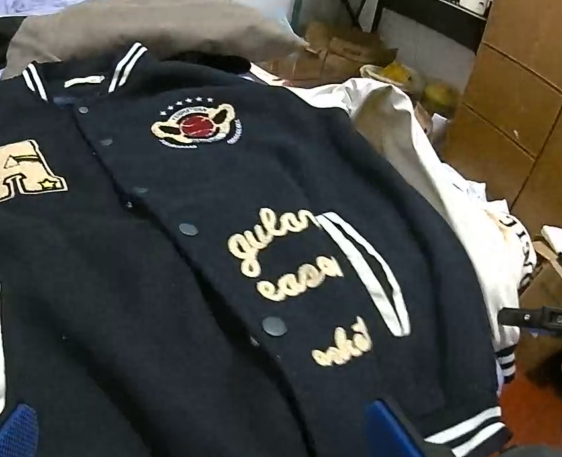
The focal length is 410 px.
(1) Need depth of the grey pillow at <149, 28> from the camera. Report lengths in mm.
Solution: I'd estimate 572 mm.
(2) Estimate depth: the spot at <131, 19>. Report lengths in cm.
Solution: It's 57.9 cm away.
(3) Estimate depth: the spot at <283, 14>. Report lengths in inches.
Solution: Its depth is about 79.9 in.
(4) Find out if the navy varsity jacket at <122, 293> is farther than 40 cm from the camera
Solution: Nope
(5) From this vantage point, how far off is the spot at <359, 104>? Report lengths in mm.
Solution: I'd estimate 497 mm.
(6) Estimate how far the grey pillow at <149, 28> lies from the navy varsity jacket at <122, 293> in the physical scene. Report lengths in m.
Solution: Around 0.509 m, point to point.
